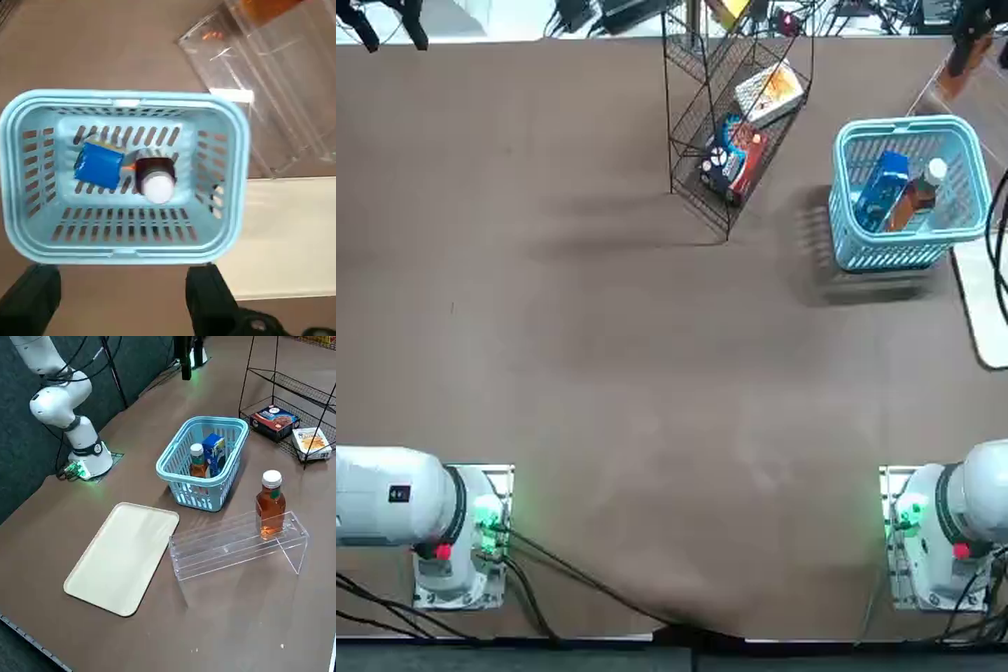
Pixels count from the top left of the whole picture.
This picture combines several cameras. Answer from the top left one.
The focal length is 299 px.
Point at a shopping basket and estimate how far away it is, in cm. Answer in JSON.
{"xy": [17, 214], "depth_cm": 39.8}
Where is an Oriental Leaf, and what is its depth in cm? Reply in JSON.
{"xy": [157, 181], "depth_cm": 36.9}
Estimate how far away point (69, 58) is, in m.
0.524
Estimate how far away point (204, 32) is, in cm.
52.3
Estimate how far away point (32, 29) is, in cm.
51.1
